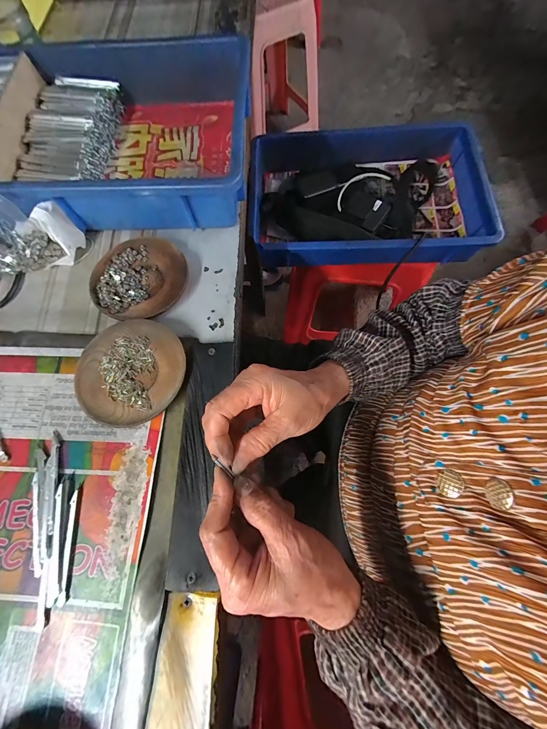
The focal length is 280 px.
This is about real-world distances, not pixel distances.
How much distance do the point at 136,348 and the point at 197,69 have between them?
441mm

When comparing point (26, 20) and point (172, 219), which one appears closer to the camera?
point (172, 219)

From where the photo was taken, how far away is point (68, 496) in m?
0.269

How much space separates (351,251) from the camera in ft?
1.597

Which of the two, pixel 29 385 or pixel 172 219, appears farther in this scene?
pixel 172 219

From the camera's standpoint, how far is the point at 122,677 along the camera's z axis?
221mm

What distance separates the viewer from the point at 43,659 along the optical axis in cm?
23.2

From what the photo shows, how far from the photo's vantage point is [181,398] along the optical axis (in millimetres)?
301

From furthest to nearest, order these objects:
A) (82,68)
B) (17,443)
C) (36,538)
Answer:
(82,68) > (17,443) > (36,538)

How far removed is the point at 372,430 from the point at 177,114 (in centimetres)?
59.1

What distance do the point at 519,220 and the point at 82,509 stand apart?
64.87 inches

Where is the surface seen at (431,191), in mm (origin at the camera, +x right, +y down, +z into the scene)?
(333, -365, 591)

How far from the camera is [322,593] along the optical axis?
6.99 inches

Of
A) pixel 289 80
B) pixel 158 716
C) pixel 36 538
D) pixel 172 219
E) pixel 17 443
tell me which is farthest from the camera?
pixel 289 80

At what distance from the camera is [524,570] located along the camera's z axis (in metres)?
0.166

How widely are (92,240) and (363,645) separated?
1.659 feet

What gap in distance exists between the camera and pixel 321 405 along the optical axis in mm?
232

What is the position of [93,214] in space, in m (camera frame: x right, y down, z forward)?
(-0.227, -0.189, 0.353)

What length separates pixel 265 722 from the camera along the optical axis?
17.56 inches

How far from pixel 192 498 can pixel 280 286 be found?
0.932 metres

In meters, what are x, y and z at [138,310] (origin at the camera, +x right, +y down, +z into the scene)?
(-0.159, -0.064, 0.331)

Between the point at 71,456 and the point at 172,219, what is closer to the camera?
the point at 71,456

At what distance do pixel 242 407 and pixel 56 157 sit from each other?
0.453m
